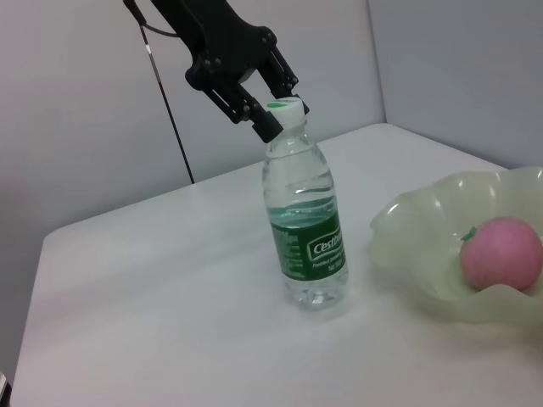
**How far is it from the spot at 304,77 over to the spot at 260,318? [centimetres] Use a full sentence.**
The spot at 304,77 and the spot at 260,318 are 50.8 centimetres apart.

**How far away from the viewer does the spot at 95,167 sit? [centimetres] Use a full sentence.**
Relative to the camera, the spot at 95,167 sits at a depth of 82.7 centimetres.

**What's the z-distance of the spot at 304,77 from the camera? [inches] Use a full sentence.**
The spot at 304,77 is at a depth of 34.5 inches.

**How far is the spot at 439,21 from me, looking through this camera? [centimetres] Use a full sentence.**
The spot at 439,21 lies at roughly 69.5 centimetres from the camera.

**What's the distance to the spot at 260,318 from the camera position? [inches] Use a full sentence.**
The depth of the spot at 260,318 is 19.3 inches.

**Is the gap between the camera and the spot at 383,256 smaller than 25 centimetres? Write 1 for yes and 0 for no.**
0

